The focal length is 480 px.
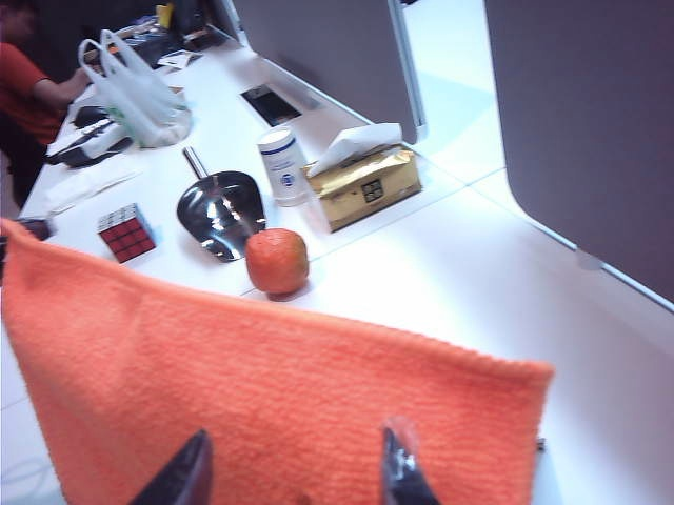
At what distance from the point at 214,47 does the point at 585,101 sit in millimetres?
2010

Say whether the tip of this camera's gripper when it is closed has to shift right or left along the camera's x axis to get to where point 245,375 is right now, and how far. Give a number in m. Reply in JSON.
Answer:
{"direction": "left", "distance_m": 0.019}

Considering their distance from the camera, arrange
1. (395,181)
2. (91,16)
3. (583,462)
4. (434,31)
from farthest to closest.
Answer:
(91,16)
(434,31)
(395,181)
(583,462)

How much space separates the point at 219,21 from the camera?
211.2 cm

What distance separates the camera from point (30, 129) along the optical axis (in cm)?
208.9

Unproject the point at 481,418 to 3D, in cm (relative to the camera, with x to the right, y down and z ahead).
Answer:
(3.4, 4.1, 11.7)

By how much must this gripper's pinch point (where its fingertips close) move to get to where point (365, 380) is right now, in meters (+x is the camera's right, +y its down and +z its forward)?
(0.015, -0.004, 0.028)

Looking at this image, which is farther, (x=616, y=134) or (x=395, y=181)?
(x=395, y=181)

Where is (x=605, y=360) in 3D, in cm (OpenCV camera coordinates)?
(19.6, 8.2, 36.1)

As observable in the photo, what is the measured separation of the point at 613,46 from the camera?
0.298 m

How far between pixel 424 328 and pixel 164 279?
37.4cm

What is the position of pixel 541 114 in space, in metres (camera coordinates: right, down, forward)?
(0.161, -0.111, 0.391)

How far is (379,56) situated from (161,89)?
2.302 feet

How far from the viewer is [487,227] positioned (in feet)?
1.734

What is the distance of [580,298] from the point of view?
41.5 cm

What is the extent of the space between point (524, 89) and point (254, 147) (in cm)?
64.3

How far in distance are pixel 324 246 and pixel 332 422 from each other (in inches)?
18.60

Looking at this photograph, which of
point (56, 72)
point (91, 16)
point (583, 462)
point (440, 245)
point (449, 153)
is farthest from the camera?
point (91, 16)

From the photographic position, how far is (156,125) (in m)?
1.129

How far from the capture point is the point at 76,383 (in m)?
0.184

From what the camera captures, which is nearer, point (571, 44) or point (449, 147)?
point (571, 44)

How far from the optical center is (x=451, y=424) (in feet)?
0.388

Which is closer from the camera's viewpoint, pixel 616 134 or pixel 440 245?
pixel 616 134

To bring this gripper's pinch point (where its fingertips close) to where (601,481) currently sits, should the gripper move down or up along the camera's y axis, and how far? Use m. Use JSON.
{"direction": "down", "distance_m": 0.105}

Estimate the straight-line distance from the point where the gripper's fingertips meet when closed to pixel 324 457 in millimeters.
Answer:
31

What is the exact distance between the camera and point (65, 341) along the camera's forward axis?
19.4 centimetres

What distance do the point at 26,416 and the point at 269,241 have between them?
1.025ft
